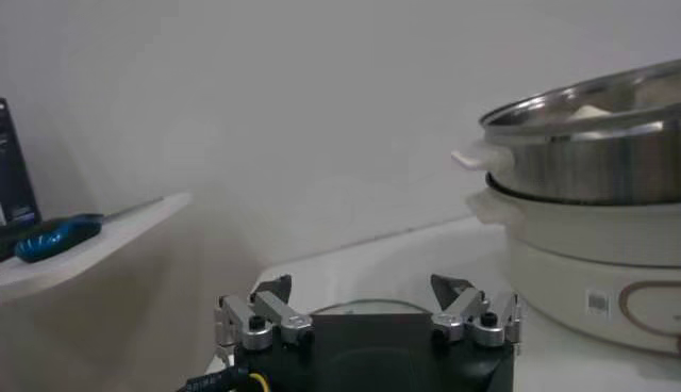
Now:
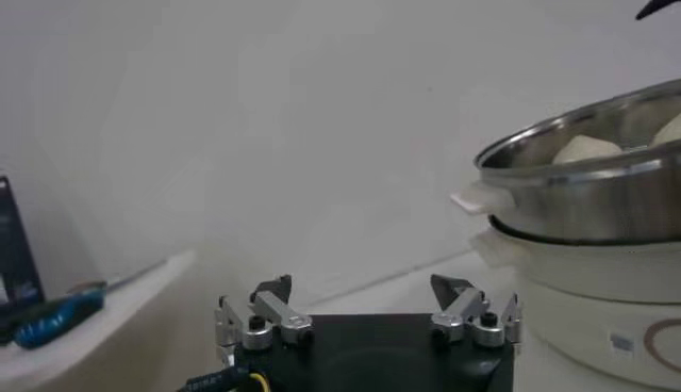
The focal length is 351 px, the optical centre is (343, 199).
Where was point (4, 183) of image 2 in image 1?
[3, 105]
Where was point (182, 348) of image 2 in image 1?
[174, 287]
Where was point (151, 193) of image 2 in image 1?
[151, 130]
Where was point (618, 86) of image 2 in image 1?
[635, 65]
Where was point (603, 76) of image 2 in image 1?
[622, 52]
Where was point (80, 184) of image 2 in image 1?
[79, 115]
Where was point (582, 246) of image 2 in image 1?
[574, 206]
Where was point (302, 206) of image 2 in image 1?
[302, 157]
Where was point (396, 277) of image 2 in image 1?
[388, 237]
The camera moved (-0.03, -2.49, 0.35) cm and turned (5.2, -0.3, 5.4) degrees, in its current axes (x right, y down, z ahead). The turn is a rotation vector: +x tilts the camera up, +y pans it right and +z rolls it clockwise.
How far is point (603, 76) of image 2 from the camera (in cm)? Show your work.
Match in image 1: (622, 52)
Lens distortion: small
Without the rotation = (622, 52) rotated by (-5.2, 0.3, -5.4) degrees = (602, 63)
Shift in y = 63 − 76 = -13 px
Pixels from centre = 63 − 199 = -136 px
Depth = (focal length × move down − pixels from centre × move ahead) ÷ shift = (351 × (-2.49) − (-136) × 0.35) ÷ (-13) = (-873.99 − (-47.6)) ÷ (-13) = -826.39 ÷ (-13) = 63.6 cm
